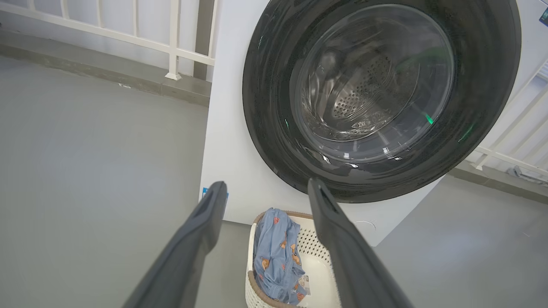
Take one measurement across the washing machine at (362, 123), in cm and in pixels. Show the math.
Actual size ≈ 55.3 cm
Edges: (207, 123), (494, 123)
Size in pixels = 494 - 207 = 287 px
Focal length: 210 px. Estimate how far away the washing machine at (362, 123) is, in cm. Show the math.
Depth = focal length × actual size / size in pixels = 210 × 55.3 / 287 = 40.5 cm
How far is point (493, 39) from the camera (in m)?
0.315
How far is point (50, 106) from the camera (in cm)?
79.6
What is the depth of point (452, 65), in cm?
36.2
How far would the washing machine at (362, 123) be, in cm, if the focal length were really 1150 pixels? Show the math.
Depth = focal length × actual size / size in pixels = 1150 × 55.3 / 287 = 221.6 cm
